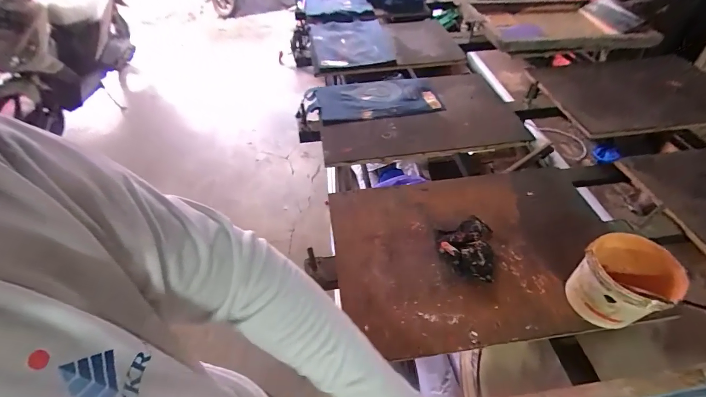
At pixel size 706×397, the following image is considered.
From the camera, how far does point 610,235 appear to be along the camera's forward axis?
56.9 centimetres

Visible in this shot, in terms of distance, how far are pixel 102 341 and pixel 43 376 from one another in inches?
1.32

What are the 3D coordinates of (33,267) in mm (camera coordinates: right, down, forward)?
(-167, 36, 172)

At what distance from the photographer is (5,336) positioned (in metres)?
0.150

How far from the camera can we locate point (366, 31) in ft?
5.029

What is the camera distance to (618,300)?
0.512 metres

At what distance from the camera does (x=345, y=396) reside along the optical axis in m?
0.355

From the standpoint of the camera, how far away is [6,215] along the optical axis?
0.164 m

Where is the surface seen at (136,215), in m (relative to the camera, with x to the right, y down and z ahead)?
(-0.157, 0.013, 0.239)

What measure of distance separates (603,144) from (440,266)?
240.8 centimetres

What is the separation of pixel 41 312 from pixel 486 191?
79.2 centimetres

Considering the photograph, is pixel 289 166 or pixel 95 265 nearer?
pixel 95 265

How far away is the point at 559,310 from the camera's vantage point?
600 mm

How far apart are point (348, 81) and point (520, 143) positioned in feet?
2.242

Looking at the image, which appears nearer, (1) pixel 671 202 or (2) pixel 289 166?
(1) pixel 671 202

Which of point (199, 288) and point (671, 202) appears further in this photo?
point (671, 202)

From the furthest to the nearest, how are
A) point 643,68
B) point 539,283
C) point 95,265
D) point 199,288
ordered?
point 643,68, point 539,283, point 199,288, point 95,265

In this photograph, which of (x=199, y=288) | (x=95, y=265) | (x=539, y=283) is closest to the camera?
(x=95, y=265)

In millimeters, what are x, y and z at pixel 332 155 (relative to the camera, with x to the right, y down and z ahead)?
(-57, -117, 892)

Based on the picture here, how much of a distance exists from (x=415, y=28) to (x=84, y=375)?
1.927 metres

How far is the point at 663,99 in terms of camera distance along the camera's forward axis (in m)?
1.075

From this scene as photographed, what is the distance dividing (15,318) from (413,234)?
637 millimetres

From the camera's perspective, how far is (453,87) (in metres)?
1.162
